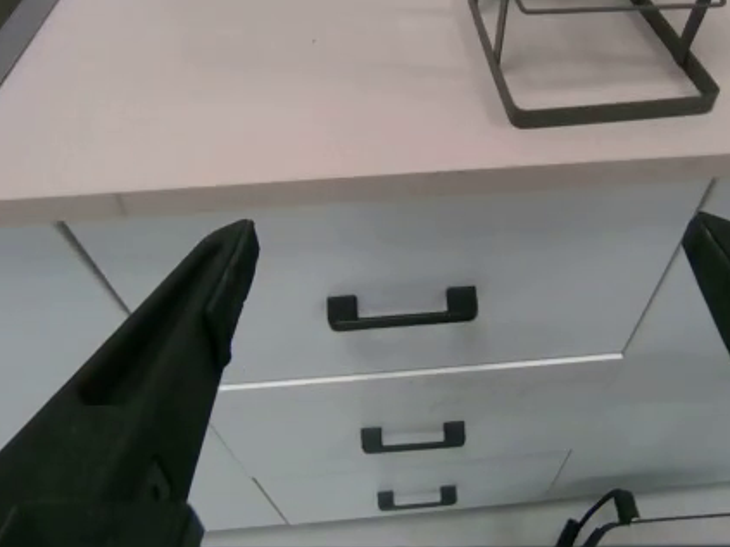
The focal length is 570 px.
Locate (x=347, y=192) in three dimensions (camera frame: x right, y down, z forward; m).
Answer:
(-0.009, -0.044, 0.307)

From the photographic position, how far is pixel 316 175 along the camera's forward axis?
0.305 meters

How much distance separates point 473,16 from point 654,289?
0.241m

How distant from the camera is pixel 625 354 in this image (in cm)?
47.3

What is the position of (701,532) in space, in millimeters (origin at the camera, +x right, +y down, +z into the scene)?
(490, 380, 762)

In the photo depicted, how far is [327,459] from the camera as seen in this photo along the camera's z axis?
62.4 cm

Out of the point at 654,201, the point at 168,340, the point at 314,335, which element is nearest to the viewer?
the point at 168,340

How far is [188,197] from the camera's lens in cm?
31.1

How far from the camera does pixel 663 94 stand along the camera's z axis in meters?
0.321

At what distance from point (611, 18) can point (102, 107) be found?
0.343 m

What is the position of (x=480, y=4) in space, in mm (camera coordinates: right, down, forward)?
(84, -197, 398)

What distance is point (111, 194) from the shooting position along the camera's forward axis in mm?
310

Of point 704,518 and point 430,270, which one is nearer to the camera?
point 430,270

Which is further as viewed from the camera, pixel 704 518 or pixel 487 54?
pixel 704 518

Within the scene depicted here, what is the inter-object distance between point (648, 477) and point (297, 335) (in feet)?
1.980

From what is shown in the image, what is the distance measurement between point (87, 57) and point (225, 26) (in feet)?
0.302

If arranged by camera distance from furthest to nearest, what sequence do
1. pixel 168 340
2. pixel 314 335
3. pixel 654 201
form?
pixel 314 335 > pixel 654 201 > pixel 168 340

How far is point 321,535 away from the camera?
2.863 ft

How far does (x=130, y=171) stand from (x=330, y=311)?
0.508 ft

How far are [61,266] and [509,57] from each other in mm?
305

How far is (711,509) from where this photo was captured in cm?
78.3

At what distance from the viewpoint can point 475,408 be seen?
543mm
